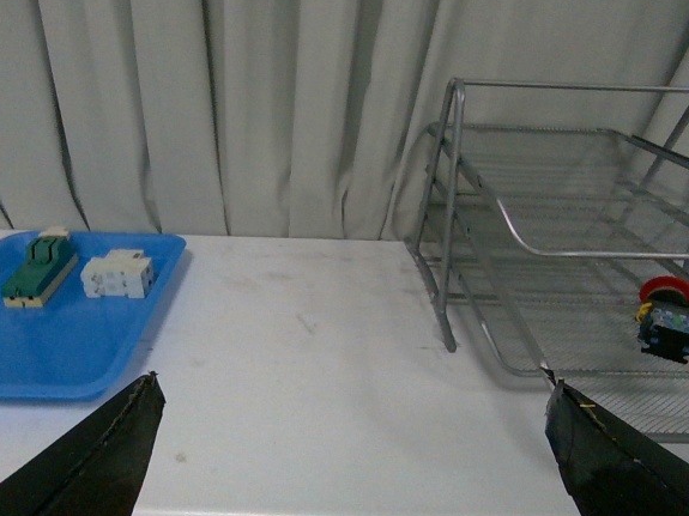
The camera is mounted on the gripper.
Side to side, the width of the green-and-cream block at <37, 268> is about 55 mm.
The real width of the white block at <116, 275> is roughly 84 mm.
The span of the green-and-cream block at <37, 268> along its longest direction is 114 mm.
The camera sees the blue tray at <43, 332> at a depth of 529 mm.
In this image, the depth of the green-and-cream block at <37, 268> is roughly 580 mm.
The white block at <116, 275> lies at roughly 566 mm from the camera.
